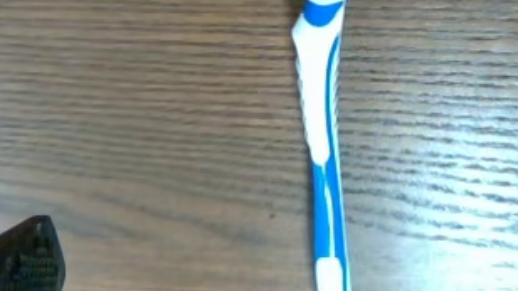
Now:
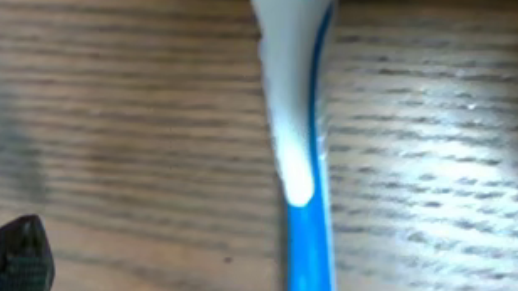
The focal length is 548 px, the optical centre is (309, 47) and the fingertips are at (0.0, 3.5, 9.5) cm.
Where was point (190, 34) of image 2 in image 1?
[250, 57]
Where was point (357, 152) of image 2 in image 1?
[357, 134]
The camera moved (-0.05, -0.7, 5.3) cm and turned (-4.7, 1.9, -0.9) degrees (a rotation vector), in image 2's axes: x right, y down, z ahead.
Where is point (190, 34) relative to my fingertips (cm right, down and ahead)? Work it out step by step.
In image 1: (250, 57)
Lens distortion: small
With the camera's turn undone = (250, 57) rotated by (4.7, -1.9, 0.9) degrees = (232, 11)
Disparity in x = 232 − 190 = 42 px
Pixels from centre = 232 − 309 = -77 px
Depth = (focal length × move right − pixels from centre × move ahead) ÷ disparity = (548 × (-0.05) − (-77) × 5.3) ÷ 42 = (-27.4 − (-408.1)) ÷ 42 = 380.7 ÷ 42 = 9.1 cm
Right of the camera = (x − centre x) × depth ÷ focal length = (190 − 309) × 9.1 ÷ 548 = -2.0 cm
Down from the camera = (y − centre y) × depth ÷ focal length = (34 − 47) × 9.1 ÷ 548 = -0.2 cm
From the fingertips = (right, down, depth) − fingertips = (-2.0, -0.2, 9.1) − (0.0, 3.5, 9.5) = (-2.0, -3.7, -0.4) cm
Between the fingers? no
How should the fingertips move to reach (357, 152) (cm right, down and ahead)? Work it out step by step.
In image 1: (357, 134)
Lens distortion: small
With the camera's turn undone = (357, 134) rotated by (4.7, -1.9, 0.9) degrees = (337, 89)
Disparity in y = 89 − 152 = -63 px
Pixels from centre = 89 − 47 = 42 px
Depth = (focal length × move down − pixels from centre × move ahead) ÷ disparity = (548 × (-0.7) − 42 × 5.3) ÷ (-63) = (-383.6 − 222.6) ÷ (-63) = -606.2 ÷ (-63) = 9.6 cm
Right of the camera = (x − centre x) × depth ÷ focal length = (357 − 309) × 9.6 ÷ 548 = 0.8 cm
Down from the camera = (y − centre y) × depth ÷ focal length = (152 − 47) × 9.6 ÷ 548 = 1.8 cm
From the fingertips = (right, down, depth) − fingertips = (0.8, 1.8, 9.6) − (0.0, 3.5, 9.5) = (0.8, -1.7, 0.1) cm
Between the fingers? maybe
